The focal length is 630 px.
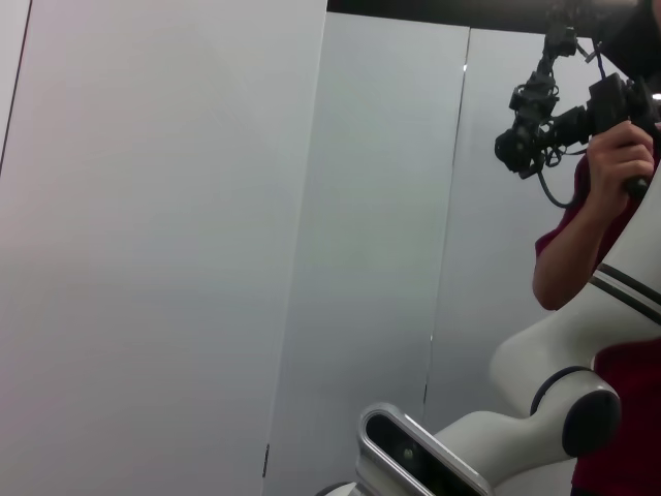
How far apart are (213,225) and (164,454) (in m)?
0.295

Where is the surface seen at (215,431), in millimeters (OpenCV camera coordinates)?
(-139, 232, 812)

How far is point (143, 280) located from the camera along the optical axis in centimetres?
79.7

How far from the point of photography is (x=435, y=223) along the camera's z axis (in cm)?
141.7

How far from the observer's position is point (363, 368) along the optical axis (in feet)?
4.544

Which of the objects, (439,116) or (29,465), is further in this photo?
(439,116)

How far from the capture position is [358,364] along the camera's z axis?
1385mm

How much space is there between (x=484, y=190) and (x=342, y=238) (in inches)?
13.39

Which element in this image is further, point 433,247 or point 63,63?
point 433,247

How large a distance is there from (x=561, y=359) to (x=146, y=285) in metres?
0.501

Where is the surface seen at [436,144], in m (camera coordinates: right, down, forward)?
(0.257, -0.243, 1.437)

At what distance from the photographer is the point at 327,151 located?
4.671 feet

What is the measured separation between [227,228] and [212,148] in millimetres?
108

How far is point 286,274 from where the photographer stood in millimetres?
846

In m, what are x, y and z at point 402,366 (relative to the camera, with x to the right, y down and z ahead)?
(0.173, 0.255, 1.387)

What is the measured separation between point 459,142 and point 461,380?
0.536 m

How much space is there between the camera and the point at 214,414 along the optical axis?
81.3 centimetres

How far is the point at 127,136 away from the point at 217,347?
0.957 ft

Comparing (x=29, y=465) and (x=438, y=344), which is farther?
(x=438, y=344)

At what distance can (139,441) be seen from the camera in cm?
78.8

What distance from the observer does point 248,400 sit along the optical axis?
82.4cm
